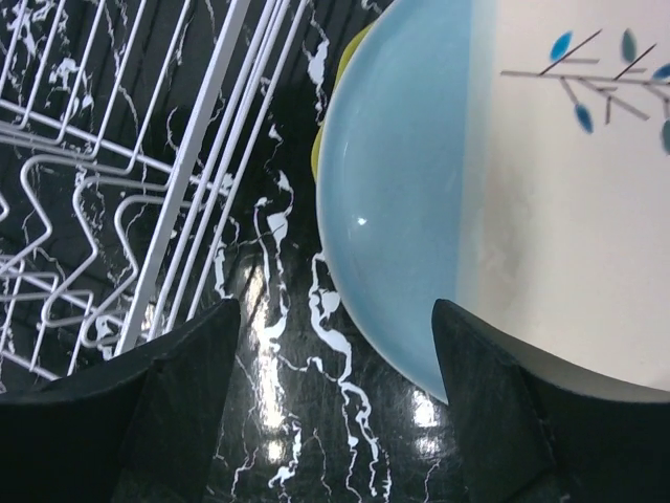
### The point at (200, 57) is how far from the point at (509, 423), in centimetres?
The distance is about 29.4 cm.

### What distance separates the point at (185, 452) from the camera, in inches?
Looks like 3.9 in.

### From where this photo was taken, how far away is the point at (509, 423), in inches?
3.3 in.

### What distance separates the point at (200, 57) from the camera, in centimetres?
Looks like 28.2 cm.

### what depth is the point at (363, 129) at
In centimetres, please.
The camera is 18.1 cm from the point at (363, 129).

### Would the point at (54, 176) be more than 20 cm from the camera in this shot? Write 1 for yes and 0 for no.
1

